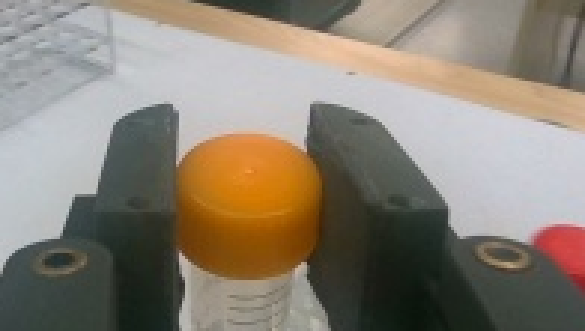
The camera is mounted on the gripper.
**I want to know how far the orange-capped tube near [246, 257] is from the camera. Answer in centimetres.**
9.0 cm

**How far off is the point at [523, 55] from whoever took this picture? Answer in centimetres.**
167.0 cm

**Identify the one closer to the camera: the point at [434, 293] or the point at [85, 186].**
The point at [434, 293]

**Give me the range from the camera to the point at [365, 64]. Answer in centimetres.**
60.1 cm

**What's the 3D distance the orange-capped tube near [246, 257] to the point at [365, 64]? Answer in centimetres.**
52.6 cm

